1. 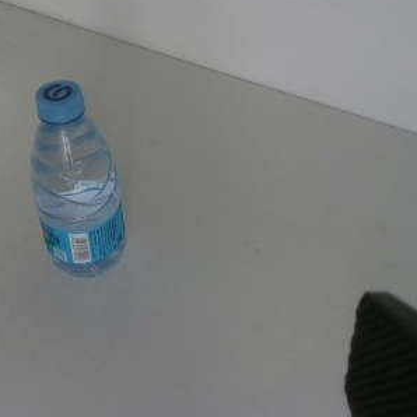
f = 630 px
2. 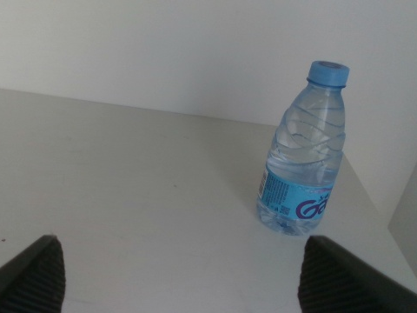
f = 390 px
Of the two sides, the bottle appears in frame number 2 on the right.
